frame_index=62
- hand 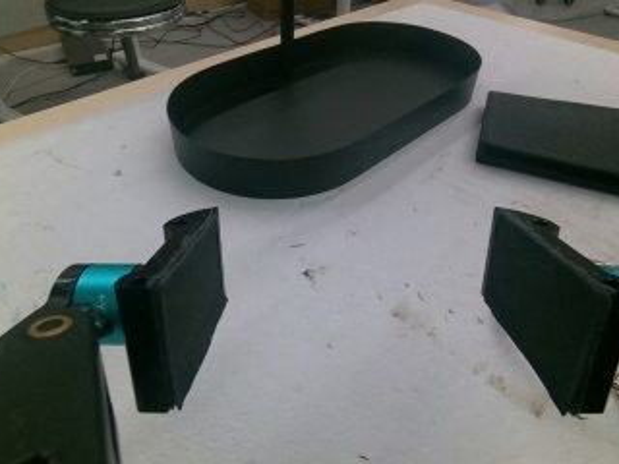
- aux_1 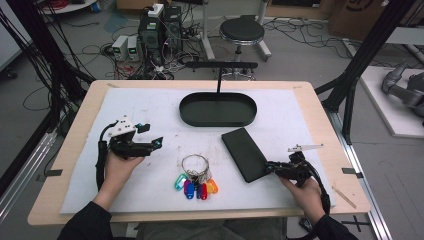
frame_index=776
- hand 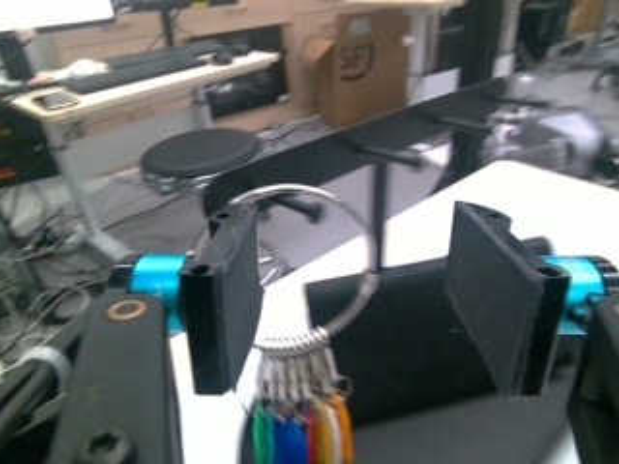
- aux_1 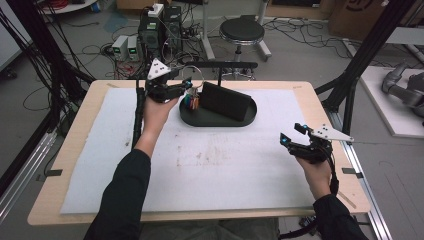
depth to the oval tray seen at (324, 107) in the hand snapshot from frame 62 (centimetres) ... 36
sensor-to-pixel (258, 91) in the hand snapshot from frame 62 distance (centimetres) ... 37
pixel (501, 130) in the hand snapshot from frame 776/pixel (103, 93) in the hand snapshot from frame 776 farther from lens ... pixel (501, 130) in the hand snapshot from frame 776
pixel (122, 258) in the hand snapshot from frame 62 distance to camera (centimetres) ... 23
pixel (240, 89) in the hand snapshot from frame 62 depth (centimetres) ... 37
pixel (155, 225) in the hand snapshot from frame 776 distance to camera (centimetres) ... 185
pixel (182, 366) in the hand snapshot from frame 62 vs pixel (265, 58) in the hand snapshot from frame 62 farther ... pixel (265, 58) in the hand snapshot from frame 62
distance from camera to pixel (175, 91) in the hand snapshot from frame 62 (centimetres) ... 30
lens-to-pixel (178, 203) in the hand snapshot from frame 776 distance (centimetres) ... 200
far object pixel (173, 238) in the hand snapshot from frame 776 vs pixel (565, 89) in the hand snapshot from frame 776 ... pixel (565, 89) in the hand snapshot from frame 776
